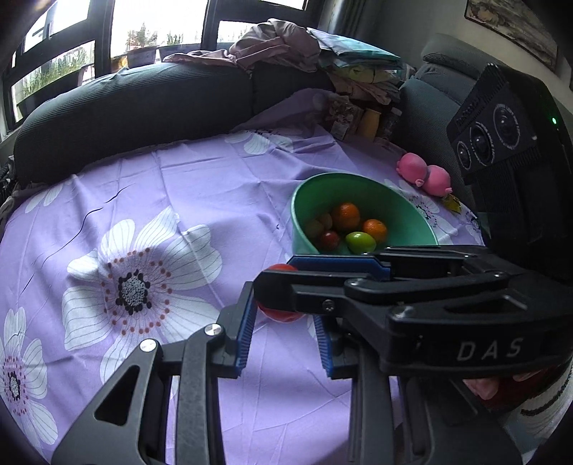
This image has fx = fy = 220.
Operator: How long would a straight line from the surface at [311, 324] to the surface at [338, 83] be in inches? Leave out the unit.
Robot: 29.1
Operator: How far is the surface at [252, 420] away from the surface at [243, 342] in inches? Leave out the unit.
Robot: 5.6
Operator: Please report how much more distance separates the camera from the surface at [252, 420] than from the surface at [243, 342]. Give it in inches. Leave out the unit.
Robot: 2.6
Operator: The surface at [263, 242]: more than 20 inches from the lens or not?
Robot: No.
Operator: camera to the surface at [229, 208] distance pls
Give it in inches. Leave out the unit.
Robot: 12.7
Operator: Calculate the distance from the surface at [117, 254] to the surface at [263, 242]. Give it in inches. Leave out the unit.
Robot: 7.3
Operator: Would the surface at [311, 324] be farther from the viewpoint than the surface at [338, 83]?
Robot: No.
